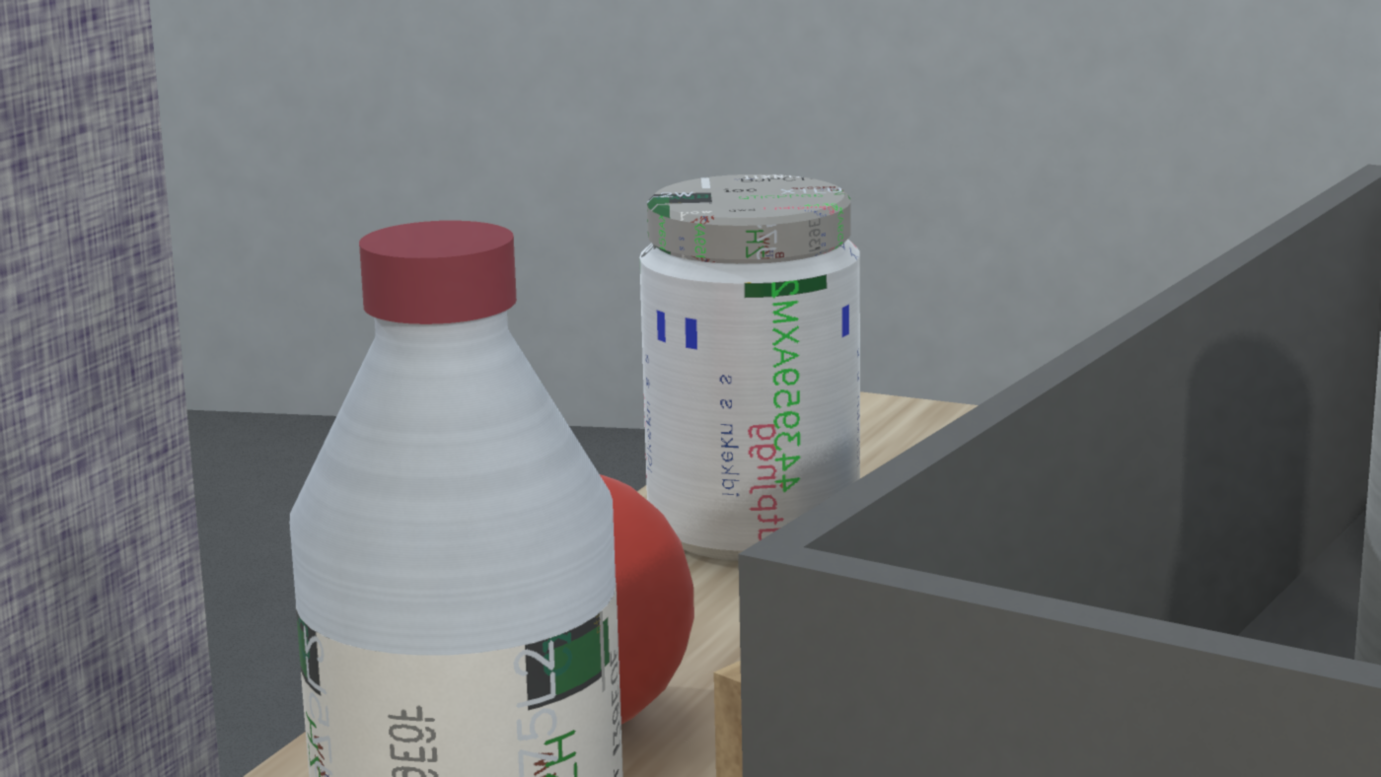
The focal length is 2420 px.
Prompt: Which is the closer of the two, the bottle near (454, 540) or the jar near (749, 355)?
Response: The bottle

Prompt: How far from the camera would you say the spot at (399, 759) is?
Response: 47.0 cm

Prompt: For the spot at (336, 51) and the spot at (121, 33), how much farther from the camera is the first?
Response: 197.5 cm

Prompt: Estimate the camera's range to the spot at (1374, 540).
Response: 57.4 cm

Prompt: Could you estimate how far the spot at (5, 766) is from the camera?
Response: 104.7 cm

